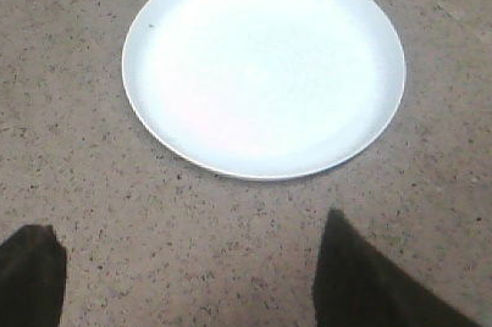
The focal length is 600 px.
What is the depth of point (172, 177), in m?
0.367
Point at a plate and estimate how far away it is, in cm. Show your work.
Pixel: (264, 68)
Opposite edges: (122, 69), (404, 69)
Size in the image = 404 - 122 = 282 px
True size ≈ 18.1 cm
Distance = focal length × true size / size in the image = 600 × 18.1 / 282 = 38.5 cm
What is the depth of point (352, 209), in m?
0.352
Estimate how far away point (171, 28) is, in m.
0.424
